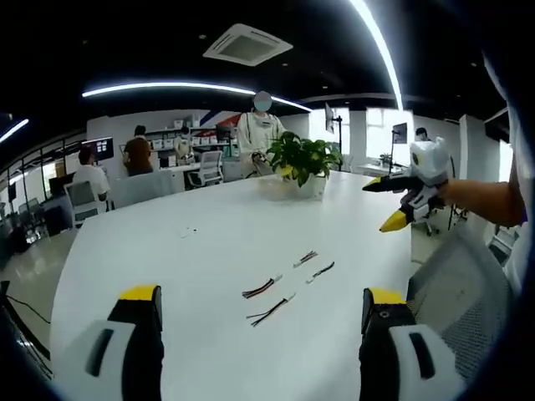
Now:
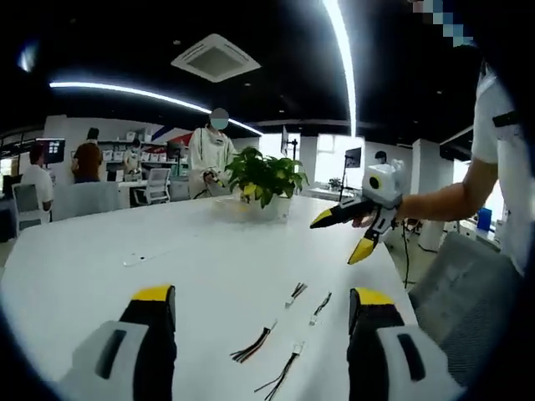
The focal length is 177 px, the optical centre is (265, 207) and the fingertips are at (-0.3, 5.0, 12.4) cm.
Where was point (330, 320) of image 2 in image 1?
[325, 282]
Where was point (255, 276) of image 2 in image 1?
[279, 243]
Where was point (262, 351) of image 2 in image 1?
[263, 294]
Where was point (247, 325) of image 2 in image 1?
[260, 276]
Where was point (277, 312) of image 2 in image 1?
[284, 270]
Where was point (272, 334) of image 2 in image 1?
[275, 284]
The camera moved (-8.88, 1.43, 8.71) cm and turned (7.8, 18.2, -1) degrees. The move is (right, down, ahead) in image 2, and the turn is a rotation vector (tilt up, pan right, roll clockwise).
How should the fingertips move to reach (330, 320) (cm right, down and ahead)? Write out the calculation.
Same point in image 1: (325, 282)
Lens distortion: too large to triangulate
Depth ≈ 22.1 cm
Right of the camera ≈ 10.2 cm
Down from the camera ≈ 17.6 cm
From the fingertips = (right, down, depth) − fingertips = (10.2, 17.6, 22.1) − (-0.3, 5.0, 12.4) = (10.5, 12.6, 9.7) cm
Between the fingers? no
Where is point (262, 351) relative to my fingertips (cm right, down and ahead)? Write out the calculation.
Same point in image 1: (263, 294)
Lens distortion: significant, but it mostly cancels in the depth
Corrected for the turn = (263, 294) rotated by (-7.8, -18.2, 1) degrees = (200, 333)
Disparity in x = 200 − 262 = -62 px
Pixels from centre = 200 − 265 = -65 px
Depth = (focal length × move right − pixels from centre × move ahead) ÷ disparity = (177 × (-8.88) − (-65) × 8.71) ÷ (-62) = (-1571.76 − (-566.15)) ÷ (-62) = -1005.61 ÷ (-62) = 16.2 cm
Right of the camera ≈ -0.4 cm
Down from the camera ≈ 17.4 cm
From the fingertips = (right, down, depth) − fingertips = (-0.4, 17.4, 16.2) − (-0.3, 5.0, 12.4) = (-0.1, 12.4, 3.8) cm
Between the fingers? no
